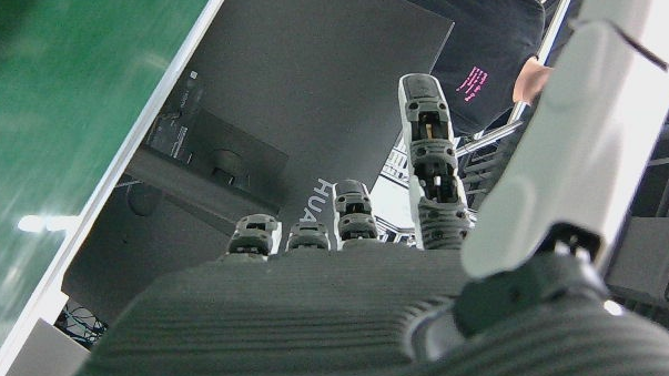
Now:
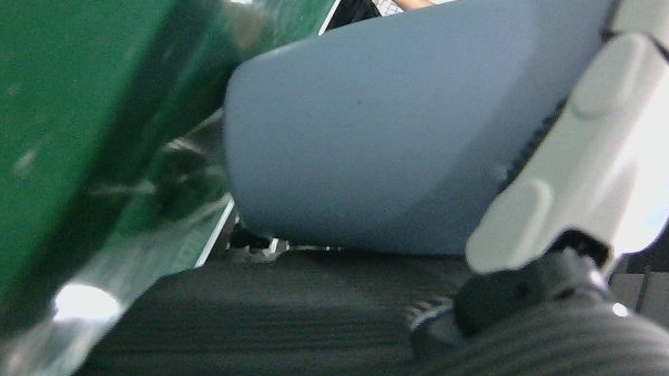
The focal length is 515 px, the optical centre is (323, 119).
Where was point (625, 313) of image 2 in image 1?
on the gripper
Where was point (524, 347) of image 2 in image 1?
on the gripper
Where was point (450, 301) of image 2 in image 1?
on the gripper
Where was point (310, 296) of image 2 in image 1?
on the gripper
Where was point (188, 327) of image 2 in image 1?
on the gripper
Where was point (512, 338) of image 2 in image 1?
on the gripper
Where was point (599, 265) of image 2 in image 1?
on the gripper
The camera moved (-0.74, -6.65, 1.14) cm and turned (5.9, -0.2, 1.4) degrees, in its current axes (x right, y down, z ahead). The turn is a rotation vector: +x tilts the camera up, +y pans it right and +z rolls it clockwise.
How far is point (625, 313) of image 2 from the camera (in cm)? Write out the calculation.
Match in image 1: it moves with the camera, so can't triangulate
Estimated depth ≈ 6.4 cm
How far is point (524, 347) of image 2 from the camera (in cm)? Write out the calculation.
Match in image 1: it moves with the camera, so can't triangulate
Estimated depth ≈ 6.2 cm
